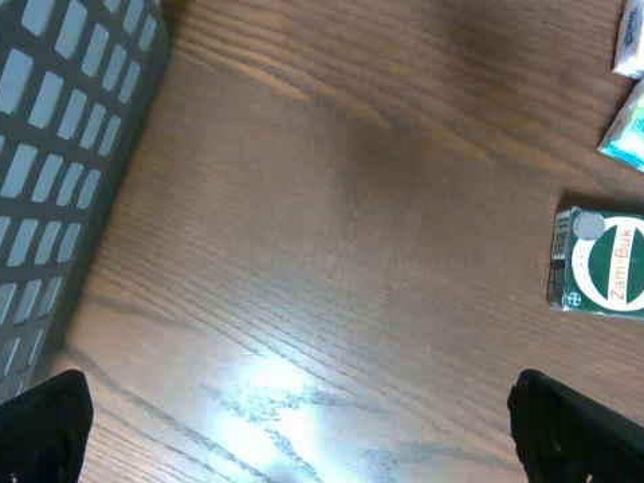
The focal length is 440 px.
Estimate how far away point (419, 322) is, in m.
0.29
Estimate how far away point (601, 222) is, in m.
0.26
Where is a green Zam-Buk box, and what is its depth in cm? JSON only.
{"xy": [616, 248], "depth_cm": 25.6}
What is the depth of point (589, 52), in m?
0.29
